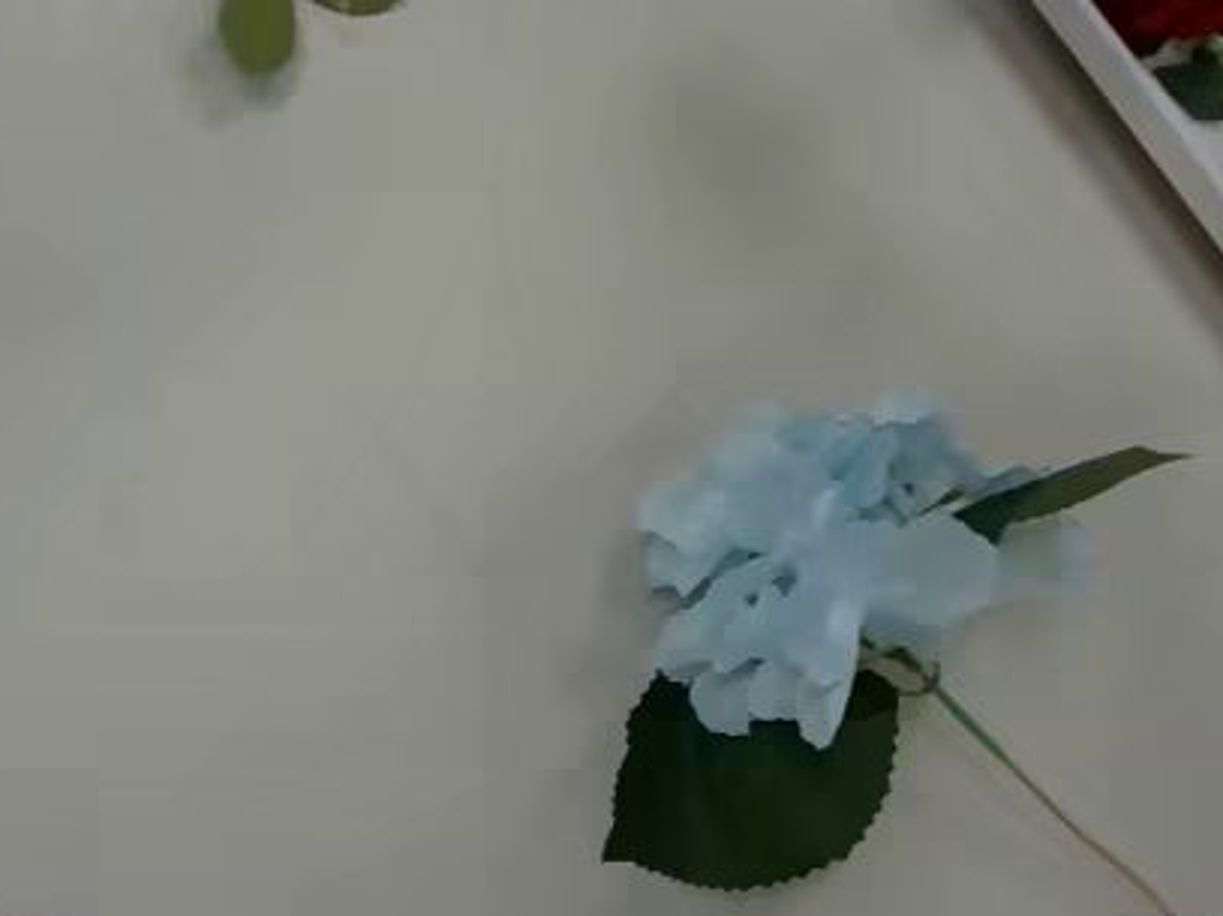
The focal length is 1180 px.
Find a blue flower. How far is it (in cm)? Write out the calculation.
Position in the image: (785, 554)
Opposite edges: (661, 672), (967, 455)
Apparent size = sqrt((967 - 661)^2 + (672 - 455)^2) = 375 px
Real size ≈ 12.6 cm
Distance = focal length * real size / apparent size = 1180 * 12.6 / 375 = 39.6 cm
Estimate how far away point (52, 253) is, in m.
0.36
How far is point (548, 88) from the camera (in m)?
0.48
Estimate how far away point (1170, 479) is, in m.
0.59
